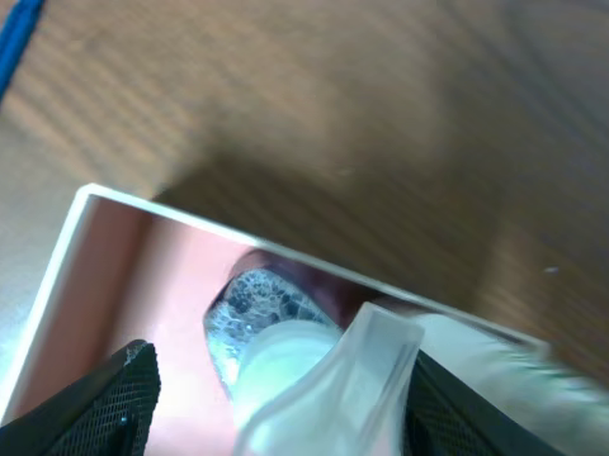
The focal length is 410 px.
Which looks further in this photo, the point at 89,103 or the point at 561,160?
the point at 561,160

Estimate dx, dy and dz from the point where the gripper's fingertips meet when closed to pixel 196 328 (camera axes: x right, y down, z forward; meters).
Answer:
(-0.056, 0.025, 0.145)

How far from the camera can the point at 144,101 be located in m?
0.241

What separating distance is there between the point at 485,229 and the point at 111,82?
247 mm

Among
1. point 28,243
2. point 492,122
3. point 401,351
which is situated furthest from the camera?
point 492,122

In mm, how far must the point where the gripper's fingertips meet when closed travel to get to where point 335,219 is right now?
166

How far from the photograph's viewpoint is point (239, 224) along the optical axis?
0.246m

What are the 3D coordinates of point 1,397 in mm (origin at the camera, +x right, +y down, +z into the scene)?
(-178, 100, 227)

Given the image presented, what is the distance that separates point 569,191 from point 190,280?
242 millimetres

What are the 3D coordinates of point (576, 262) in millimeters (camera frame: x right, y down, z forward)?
(170, 22, 272)

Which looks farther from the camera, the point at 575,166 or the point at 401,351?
the point at 575,166

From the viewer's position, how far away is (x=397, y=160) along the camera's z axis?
259mm

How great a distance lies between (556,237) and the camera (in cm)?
27.1

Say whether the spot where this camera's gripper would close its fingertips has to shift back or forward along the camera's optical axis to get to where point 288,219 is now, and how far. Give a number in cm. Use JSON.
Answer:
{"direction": "forward", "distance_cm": 15.5}

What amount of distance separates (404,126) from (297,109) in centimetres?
6.7

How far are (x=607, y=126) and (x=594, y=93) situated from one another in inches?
0.89

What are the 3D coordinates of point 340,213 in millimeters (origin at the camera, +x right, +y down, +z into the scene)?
(21, -9, 254)

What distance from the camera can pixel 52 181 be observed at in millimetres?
233

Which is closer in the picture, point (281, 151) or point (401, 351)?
point (401, 351)

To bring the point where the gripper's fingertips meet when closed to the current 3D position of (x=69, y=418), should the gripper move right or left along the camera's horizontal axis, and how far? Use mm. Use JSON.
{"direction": "left", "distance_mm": 26}

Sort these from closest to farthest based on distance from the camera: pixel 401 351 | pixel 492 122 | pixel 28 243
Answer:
1. pixel 401 351
2. pixel 28 243
3. pixel 492 122

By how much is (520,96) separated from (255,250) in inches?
7.60

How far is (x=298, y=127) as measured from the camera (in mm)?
252

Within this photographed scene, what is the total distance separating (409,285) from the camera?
0.847 ft

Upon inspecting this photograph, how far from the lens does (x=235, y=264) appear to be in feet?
0.799

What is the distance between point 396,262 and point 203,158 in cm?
13.3

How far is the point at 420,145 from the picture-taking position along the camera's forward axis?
0.261 metres
